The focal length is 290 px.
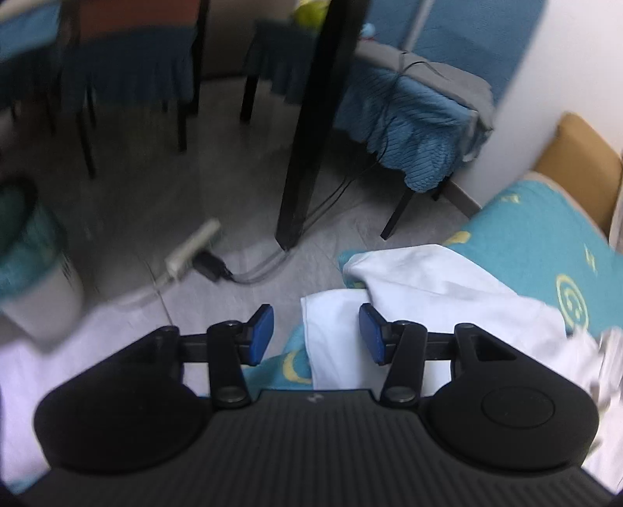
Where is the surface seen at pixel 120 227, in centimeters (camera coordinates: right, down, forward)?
(-52.6, -3.7, 64.8)

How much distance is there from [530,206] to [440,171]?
291mm

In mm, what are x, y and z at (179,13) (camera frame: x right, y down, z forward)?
(-365, -609, 524)

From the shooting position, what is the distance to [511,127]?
0.731m

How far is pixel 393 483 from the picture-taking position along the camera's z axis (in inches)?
1.28

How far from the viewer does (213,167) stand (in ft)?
2.835

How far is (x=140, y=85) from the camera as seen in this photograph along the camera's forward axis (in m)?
0.616

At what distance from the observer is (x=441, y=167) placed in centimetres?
62.8

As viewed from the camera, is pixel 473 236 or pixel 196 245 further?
pixel 196 245

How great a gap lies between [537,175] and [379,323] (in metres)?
0.684

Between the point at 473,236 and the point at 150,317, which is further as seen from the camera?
the point at 150,317

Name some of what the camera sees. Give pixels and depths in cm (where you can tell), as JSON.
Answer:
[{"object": "white garment", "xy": [428, 288]}, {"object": "teal blanket", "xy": [544, 233], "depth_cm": 33.1}]

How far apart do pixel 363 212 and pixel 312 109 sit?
453 mm

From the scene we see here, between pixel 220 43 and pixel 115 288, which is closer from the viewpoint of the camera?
pixel 115 288

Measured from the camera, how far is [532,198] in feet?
1.319

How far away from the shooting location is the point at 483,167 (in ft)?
2.828

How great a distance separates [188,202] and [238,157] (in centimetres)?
25.6

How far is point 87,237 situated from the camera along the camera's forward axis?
1.972 feet
